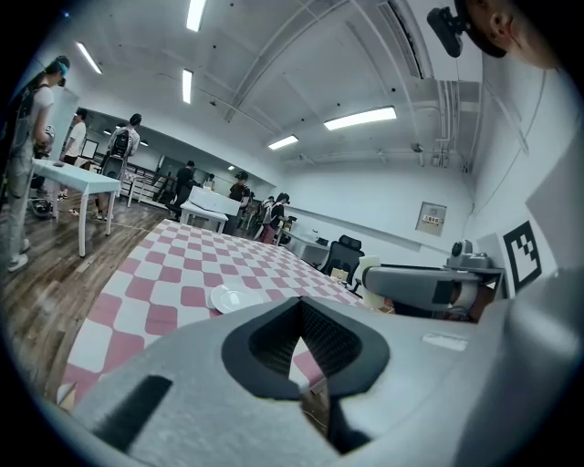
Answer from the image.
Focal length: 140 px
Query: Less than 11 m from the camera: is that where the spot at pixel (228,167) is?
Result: yes
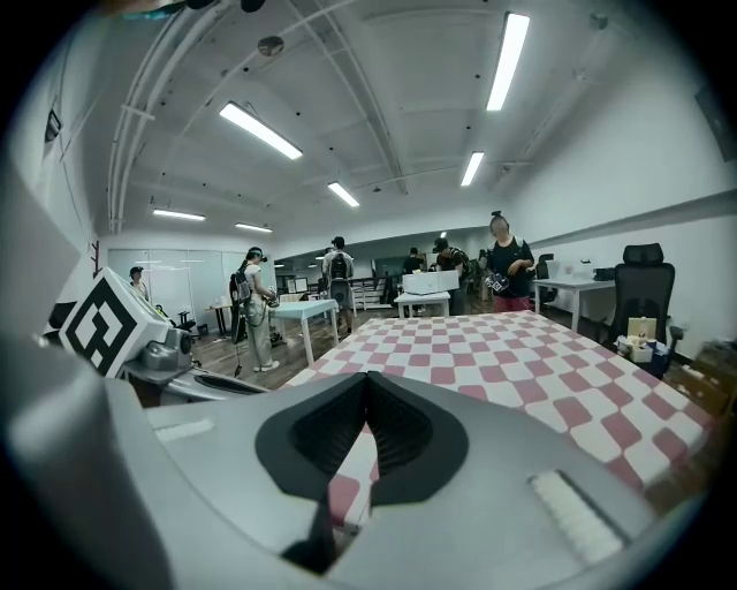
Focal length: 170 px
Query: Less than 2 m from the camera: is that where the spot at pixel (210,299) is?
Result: no
